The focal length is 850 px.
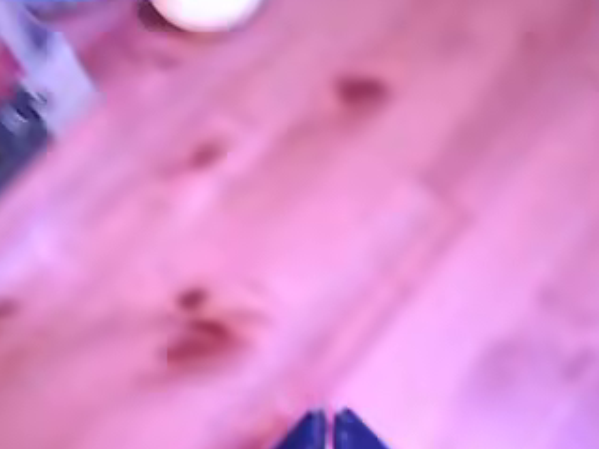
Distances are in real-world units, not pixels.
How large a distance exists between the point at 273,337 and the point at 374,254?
73 mm

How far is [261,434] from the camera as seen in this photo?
16.34 inches

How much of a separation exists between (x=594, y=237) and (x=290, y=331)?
0.549 feet

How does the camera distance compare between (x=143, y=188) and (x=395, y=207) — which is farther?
(x=143, y=188)

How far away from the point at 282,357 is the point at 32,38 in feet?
0.85

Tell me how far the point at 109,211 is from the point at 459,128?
0.22 m

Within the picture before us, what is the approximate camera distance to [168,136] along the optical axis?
21.71 inches

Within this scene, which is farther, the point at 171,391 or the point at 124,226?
the point at 124,226

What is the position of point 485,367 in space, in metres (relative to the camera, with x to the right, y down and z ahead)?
(0.091, 0.070, 0.415)

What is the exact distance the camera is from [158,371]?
448 millimetres

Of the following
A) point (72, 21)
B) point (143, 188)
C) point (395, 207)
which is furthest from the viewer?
point (72, 21)

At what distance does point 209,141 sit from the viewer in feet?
1.77

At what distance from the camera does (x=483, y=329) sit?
42.7cm

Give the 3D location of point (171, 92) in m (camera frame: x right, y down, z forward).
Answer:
(-0.086, -0.088, 0.575)

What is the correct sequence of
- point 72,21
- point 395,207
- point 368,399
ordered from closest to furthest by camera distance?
point 368,399
point 395,207
point 72,21

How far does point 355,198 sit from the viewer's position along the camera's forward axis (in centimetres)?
49.2

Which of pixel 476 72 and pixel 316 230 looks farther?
pixel 476 72

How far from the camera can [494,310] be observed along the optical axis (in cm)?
43.2

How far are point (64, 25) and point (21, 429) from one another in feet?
1.06

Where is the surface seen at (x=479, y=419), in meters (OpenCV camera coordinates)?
(0.085, 0.092, 0.399)

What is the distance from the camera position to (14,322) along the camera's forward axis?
485 mm

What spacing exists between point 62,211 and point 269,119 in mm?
142

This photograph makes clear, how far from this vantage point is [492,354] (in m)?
0.42
